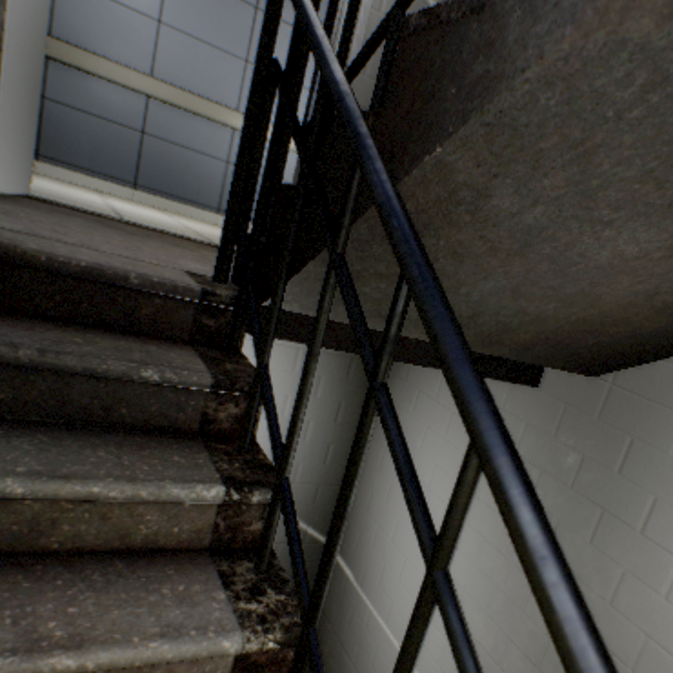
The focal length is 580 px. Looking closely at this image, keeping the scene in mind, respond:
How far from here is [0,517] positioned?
4.00 feet

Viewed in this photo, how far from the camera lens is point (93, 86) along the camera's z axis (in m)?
6.22

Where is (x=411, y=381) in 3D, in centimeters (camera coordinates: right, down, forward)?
(51, 31, 378)

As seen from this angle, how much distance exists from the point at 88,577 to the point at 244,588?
307 millimetres

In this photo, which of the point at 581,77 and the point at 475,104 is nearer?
the point at 581,77

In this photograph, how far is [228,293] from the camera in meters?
1.87

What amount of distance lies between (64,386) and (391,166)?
3.03 feet

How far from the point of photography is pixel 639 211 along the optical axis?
1.20 meters

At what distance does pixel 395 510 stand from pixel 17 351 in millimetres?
2731

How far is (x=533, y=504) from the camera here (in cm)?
62

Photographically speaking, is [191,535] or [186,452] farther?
[186,452]

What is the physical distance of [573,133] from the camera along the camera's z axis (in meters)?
1.00

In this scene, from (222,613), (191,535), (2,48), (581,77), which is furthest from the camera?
(2,48)

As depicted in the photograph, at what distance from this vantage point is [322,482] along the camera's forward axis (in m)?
4.30

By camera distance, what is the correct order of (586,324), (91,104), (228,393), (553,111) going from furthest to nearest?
(91,104), (586,324), (228,393), (553,111)

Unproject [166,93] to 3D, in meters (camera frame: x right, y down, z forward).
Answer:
(-1.55, -2.24, 6.37)

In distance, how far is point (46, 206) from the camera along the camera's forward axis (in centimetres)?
301

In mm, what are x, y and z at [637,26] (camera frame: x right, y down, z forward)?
(404, -405, 791)

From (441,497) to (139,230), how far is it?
2125 millimetres

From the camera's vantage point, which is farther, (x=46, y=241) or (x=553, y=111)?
(x=46, y=241)

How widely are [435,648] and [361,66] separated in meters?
2.88

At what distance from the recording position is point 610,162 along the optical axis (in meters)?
1.06

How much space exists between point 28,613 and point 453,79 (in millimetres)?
1202
